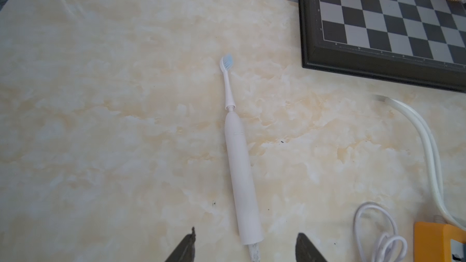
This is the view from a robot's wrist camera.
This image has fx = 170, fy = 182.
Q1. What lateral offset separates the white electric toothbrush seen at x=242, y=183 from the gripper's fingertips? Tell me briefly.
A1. Approximately 4 millimeters to the left.

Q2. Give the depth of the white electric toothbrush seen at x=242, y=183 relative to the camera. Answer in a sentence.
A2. The camera is 188 millimeters from the white electric toothbrush seen at x=242, y=183.

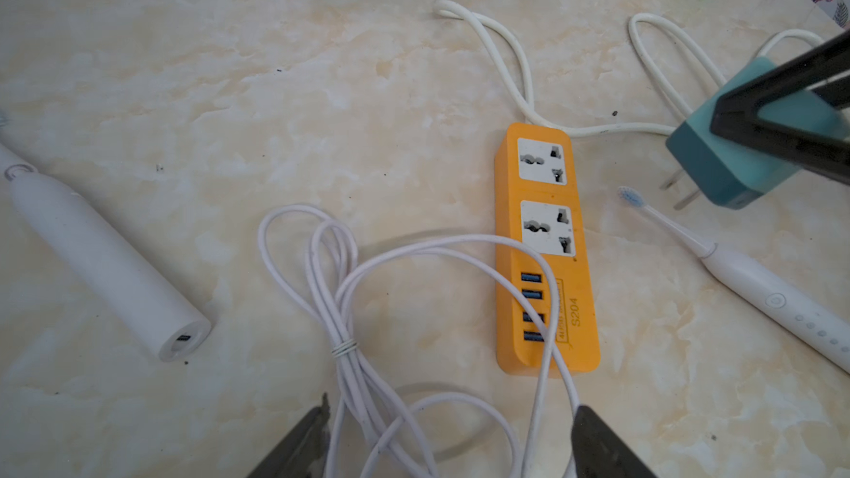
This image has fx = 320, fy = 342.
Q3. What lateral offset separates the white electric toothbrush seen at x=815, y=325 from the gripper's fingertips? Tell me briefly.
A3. Approximately 239 millimeters to the right.

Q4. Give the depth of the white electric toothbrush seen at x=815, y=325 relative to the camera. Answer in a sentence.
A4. The camera is 213 millimeters from the white electric toothbrush seen at x=815, y=325.

